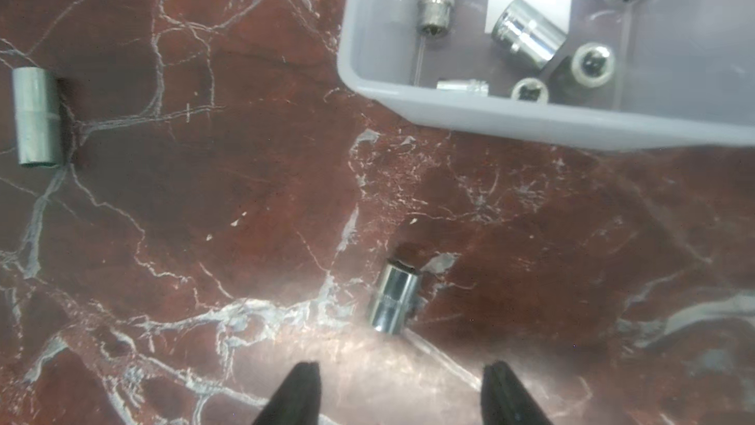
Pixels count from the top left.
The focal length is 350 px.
Judging by the photo, is the matte socket seen at column 36, row 124 more to the left or more to the right than the chrome socket seen at column 394, row 298?
[A] right
[B] left
-> [B]
Would the gripper's fingertips pass the matte socket seen at column 36, row 124 on a forward move of 8.9 in?
[A] Yes
[B] No
-> [A]
Down or up in the picture: which way must the chrome socket seen at column 394, row 298 go to end up at the matte socket seen at column 36, row 124?
[A] up
[B] down
-> [A]
